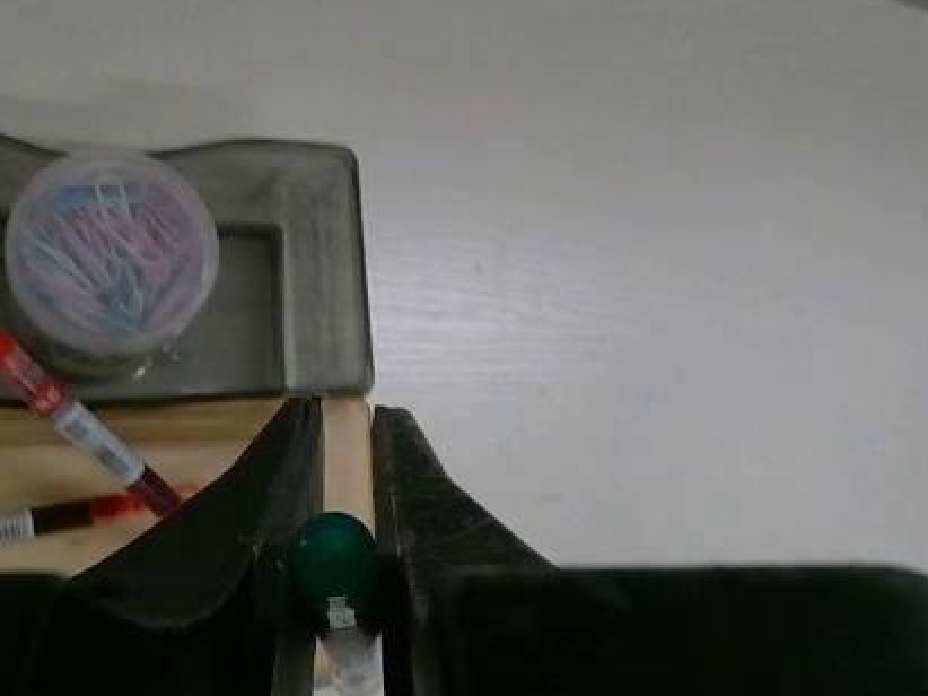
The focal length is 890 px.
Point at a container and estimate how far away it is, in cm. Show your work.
Position in the image: (111, 238)
Endpoints: (5, 265), (217, 265)
Apparent size = 217 - 5 = 212 px
Real size ≈ 5.8 cm
Depth = focal length · real size / apparent size = 890 · 5.8 / 212 = 24.3 cm
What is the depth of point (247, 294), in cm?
32.2
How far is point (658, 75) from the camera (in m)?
0.42
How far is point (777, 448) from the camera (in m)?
0.42
